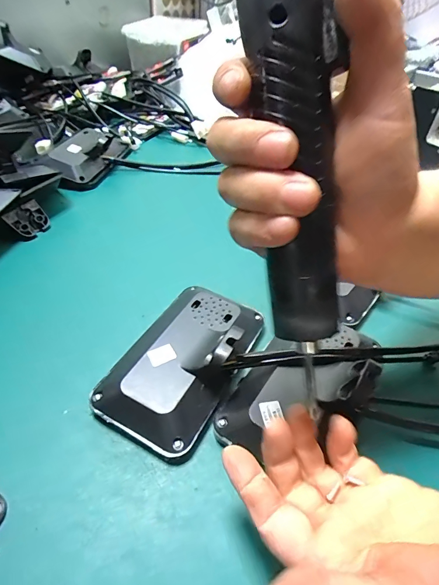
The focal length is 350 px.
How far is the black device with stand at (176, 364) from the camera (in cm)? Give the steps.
Edge pixels: (221, 295), (132, 437)
Real size ~ 14.2 cm
Size in pixels = sqrt((221 - 132)**2 + (437 - 295)**2) = 168 px
Distance from the camera = focal length * real size / size in pixels = 350 * 14.2 / 168 = 29.6 cm
